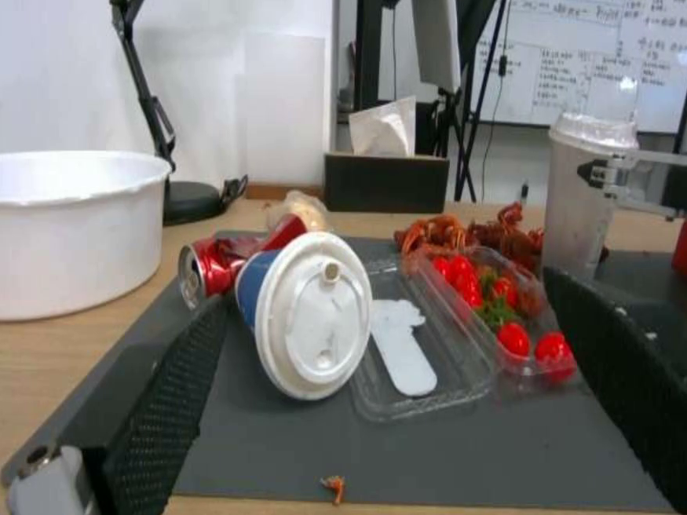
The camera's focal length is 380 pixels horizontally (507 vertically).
Is pixel x=565, y=438 nearer than 20 cm to the camera or not?

no

the depth at pixel x=316, y=427?

The depth is 25.8 cm.

How much more remote from the camera is pixel x=239, y=340 than pixel x=348, y=473?

About 11.3 cm.

